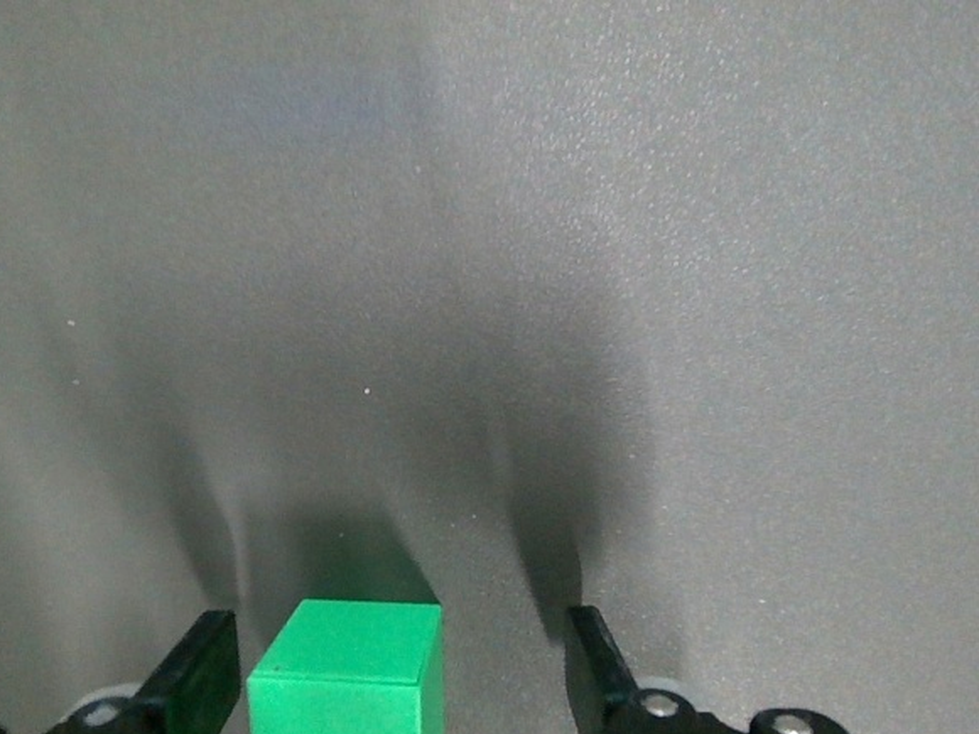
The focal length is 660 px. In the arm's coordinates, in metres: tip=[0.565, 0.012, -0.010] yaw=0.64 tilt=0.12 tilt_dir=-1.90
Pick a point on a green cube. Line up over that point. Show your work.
Green cube: at (346, 684)
Spot straight below the gripper: (403, 659)
Error right in the image ≈ -0.004 m
Error up in the image ≈ 0.017 m (measured parallel to the ground, though from here the point appears below the landing spot)
Image right, in the arm's axes = (cos(yaw), sin(yaw)) = (cos(0.64), sin(0.64)) = (0.802, 0.597)
Image up, in the arm's axes = (-sin(yaw), cos(yaw)) = (-0.597, 0.802)
Move = error right × image right + error up × image up = -0.004 × (0.802, 0.597) + 0.017 × (-0.597, 0.802) = (-0.013, 0.011) m
New position = tip + move = (0.565, 0.012) + (-0.013, 0.011) = (0.552, 0.023) m
Length of the move = √((-0.013)² + 0.011²) = 0.017 m
Lined up already (within 0.02 m)? 0.017 < 0.02, so yes
